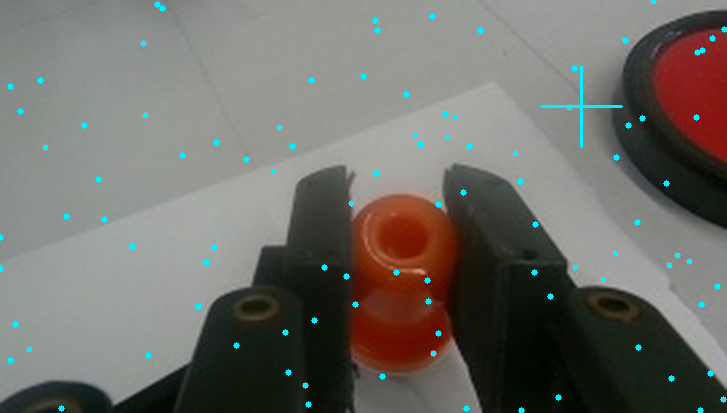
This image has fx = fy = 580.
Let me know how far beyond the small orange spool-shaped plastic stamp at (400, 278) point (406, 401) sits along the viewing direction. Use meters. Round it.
0.03

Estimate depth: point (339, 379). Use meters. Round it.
0.08

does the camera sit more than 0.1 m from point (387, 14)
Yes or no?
yes

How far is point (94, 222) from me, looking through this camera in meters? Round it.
0.15

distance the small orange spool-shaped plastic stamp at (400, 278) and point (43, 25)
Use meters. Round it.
0.17

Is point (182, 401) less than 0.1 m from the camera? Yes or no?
yes

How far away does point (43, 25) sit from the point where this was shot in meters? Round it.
0.19

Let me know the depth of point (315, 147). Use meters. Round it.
0.16

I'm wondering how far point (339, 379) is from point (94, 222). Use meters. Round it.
0.10

